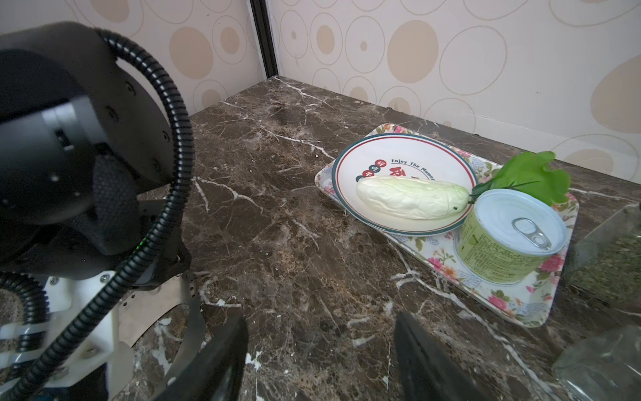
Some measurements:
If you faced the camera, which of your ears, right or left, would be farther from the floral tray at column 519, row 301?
right

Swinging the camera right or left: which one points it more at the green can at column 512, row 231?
right

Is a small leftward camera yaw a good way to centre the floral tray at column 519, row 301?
no

